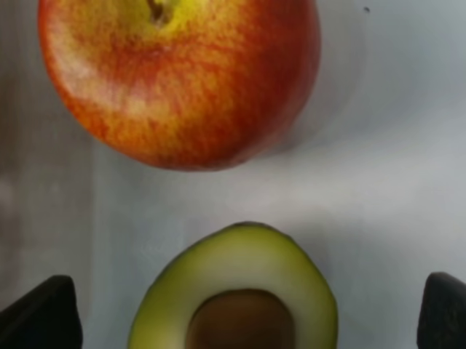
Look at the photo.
In end-effector coordinates, the vertical delta from the gripper's pointing axis to the avocado seen at (237,291) is 0.006 metres down.
In end-effector coordinates, the vertical delta from the gripper's pointing axis to the red-yellow apple seen at (178,81) is 0.056 metres up.
The distance between the lens and the avocado seen at (237,291) is 0.129 metres.
